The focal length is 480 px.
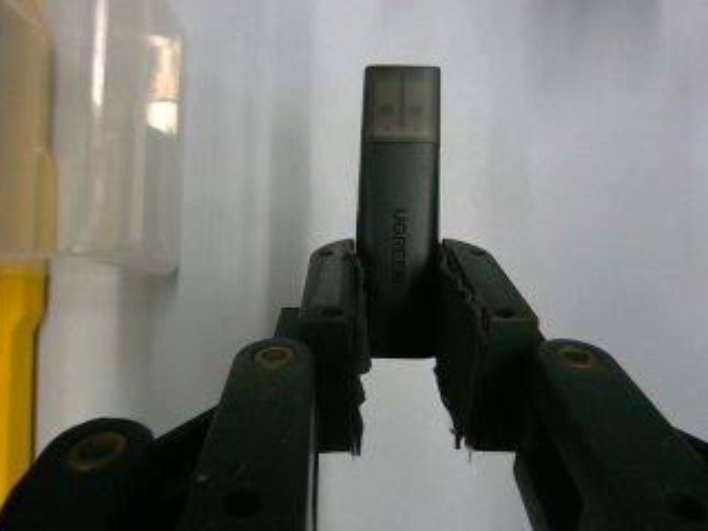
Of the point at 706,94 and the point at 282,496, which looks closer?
the point at 282,496

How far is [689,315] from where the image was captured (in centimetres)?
22.3

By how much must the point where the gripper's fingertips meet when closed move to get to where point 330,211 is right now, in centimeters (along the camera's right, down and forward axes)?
(-2.0, -3.4, 11.8)

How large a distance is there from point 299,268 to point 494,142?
0.11 meters

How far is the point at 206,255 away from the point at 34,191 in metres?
0.09

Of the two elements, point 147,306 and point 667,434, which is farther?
point 147,306

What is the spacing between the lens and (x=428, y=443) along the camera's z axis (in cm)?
22.1

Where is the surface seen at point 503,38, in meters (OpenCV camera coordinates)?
(0.074, -0.112, 0.237)

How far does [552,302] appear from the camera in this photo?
0.23 m

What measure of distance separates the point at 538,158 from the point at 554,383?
190mm

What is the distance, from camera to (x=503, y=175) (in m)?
0.23

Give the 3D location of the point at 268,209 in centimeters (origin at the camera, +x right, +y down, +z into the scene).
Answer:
(-4.1, -2.7, 23.3)

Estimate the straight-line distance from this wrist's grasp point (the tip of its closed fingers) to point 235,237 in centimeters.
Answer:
13.8

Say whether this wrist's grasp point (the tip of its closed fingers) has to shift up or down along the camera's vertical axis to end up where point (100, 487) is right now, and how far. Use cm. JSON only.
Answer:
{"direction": "down", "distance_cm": 1.7}

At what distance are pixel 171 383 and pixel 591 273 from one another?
0.674 ft

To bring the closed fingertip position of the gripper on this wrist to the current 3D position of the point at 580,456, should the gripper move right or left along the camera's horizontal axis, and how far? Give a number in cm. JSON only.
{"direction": "right", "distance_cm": 1.7}

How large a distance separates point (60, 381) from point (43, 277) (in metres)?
0.05

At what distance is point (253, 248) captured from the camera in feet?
0.76

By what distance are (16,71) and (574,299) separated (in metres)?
0.28

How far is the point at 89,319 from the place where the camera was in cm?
23.1

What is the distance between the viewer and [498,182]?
0.23m

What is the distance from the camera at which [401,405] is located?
0.22m

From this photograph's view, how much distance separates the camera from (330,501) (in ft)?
0.72

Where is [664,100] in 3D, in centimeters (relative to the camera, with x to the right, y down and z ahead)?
(15.1, -8.0, 23.2)

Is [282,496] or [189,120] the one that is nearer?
[282,496]
